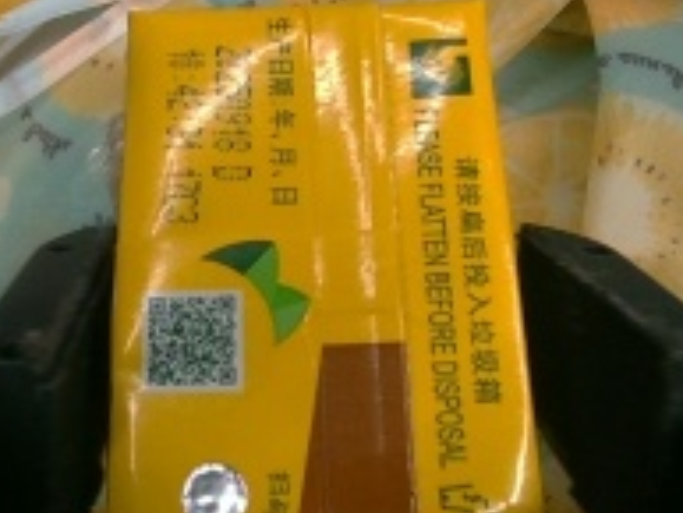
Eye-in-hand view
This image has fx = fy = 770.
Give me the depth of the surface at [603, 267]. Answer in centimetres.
8.8 centimetres
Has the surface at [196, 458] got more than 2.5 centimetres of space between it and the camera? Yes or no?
yes
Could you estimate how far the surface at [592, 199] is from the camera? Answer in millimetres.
155 millimetres
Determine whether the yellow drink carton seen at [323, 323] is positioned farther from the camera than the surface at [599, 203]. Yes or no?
no
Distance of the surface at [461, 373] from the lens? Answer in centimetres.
6.4 centimetres
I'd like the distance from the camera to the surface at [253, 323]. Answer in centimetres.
6.4 centimetres
